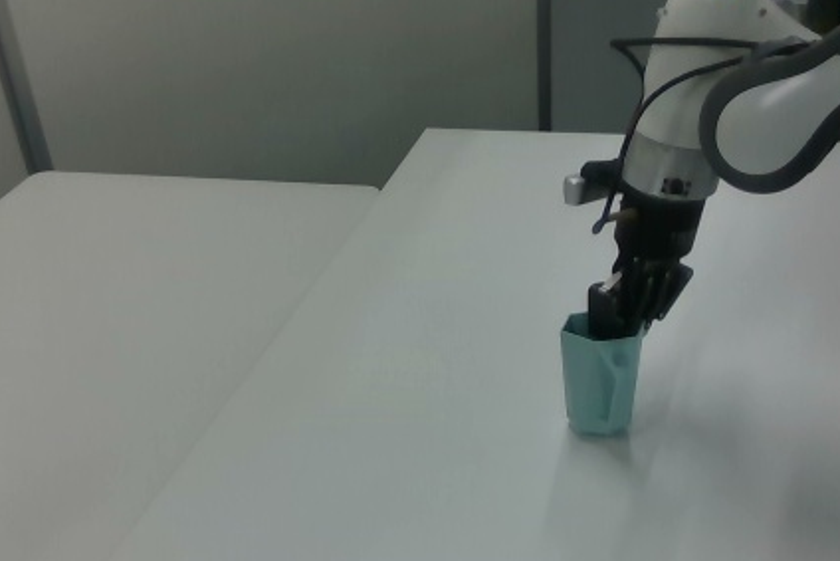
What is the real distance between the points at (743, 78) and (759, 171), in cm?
7.3
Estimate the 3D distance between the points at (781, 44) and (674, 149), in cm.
11.8
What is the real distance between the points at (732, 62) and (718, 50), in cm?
1.7
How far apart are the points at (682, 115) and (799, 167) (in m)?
0.140
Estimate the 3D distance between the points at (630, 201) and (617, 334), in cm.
14.2
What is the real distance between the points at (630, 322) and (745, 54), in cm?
26.9
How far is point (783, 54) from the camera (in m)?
0.976
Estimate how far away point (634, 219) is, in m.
1.112
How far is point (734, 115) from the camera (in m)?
0.936
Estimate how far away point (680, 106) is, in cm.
103.8
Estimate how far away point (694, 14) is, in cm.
100.2
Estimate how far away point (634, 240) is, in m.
1.120
